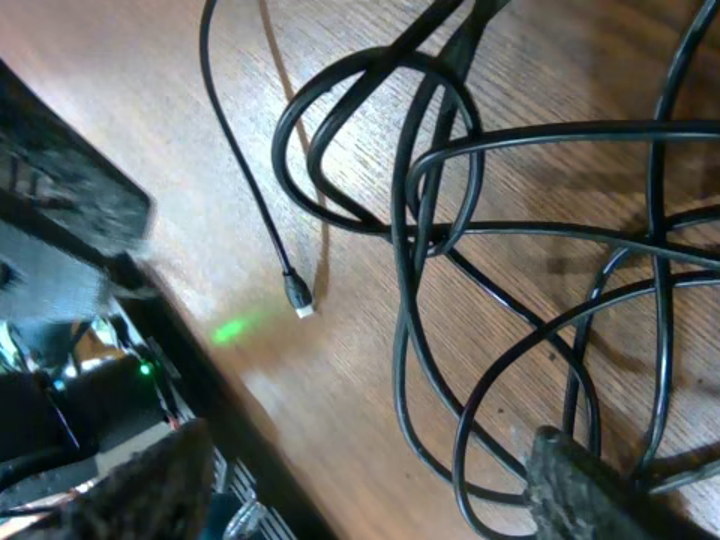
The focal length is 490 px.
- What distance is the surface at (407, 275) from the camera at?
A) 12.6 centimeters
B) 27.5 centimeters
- A
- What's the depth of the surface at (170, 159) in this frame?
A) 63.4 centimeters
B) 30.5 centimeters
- B
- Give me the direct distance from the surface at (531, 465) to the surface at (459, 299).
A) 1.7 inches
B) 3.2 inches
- B
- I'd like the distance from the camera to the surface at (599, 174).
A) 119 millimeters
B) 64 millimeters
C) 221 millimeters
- A
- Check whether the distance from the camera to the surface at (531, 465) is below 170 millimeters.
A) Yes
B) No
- A
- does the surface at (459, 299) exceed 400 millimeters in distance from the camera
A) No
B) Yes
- A
